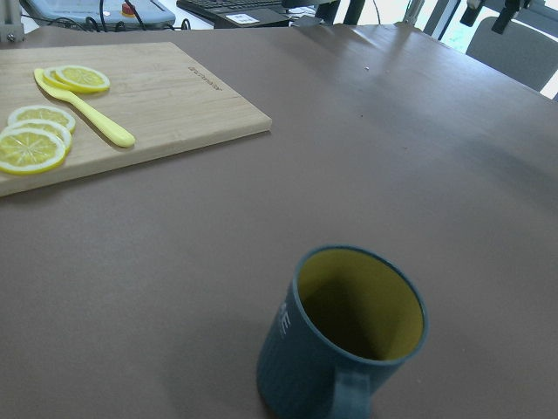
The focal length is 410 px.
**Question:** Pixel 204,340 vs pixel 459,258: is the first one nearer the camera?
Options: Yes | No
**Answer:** Yes

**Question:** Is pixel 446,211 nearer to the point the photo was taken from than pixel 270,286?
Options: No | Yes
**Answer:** No

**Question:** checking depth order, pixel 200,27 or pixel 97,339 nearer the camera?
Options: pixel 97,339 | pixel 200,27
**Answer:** pixel 97,339

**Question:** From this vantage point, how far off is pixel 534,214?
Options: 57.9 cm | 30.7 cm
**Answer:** 57.9 cm

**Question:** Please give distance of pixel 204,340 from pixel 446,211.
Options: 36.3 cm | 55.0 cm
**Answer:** 36.3 cm

